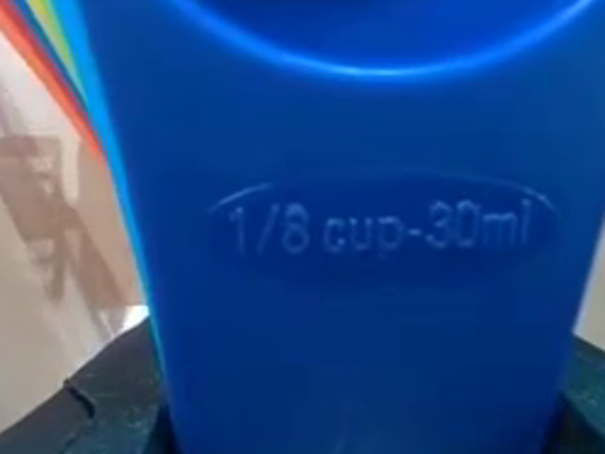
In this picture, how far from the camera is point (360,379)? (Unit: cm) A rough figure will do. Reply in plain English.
Estimated at 7 centimeters.

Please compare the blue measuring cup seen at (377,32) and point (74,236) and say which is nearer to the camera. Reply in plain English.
Should be the blue measuring cup seen at (377,32).

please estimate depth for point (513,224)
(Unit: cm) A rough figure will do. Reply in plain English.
It's roughly 6 centimeters from the lens.

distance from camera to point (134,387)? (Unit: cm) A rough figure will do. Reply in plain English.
The depth is 7 centimeters.

